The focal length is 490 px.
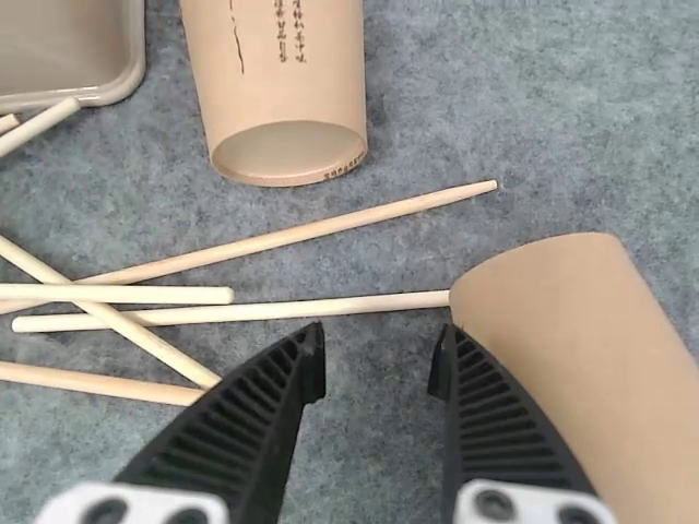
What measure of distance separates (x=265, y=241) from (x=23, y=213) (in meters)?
0.09

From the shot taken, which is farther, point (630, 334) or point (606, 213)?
point (606, 213)

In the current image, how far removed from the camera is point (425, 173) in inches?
7.49

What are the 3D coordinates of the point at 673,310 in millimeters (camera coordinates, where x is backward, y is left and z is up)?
(-174, -110, -17)

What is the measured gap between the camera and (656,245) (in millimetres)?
183

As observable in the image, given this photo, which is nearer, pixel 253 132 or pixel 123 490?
pixel 123 490

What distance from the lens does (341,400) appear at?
0.16 meters

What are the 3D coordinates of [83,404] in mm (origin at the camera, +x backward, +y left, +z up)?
(-160, 90, -46)

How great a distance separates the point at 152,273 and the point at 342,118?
0.280ft

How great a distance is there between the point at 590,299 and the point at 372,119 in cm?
11.4

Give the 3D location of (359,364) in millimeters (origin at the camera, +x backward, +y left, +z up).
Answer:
(-166, 0, -34)

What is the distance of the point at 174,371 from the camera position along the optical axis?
6.44 inches

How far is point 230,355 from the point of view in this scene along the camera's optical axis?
16.7cm

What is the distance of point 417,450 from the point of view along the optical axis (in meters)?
0.16

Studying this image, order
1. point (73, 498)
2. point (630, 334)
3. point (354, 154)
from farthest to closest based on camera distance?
1. point (354, 154)
2. point (630, 334)
3. point (73, 498)

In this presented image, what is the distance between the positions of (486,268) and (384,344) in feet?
0.16

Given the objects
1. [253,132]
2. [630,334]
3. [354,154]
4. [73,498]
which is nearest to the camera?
[73,498]

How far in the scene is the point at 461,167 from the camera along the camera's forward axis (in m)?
0.19

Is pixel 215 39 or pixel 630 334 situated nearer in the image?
pixel 630 334

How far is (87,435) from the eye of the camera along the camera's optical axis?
157 millimetres

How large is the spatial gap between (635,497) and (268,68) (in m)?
0.14

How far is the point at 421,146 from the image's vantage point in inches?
7.64

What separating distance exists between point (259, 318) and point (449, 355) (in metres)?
0.08
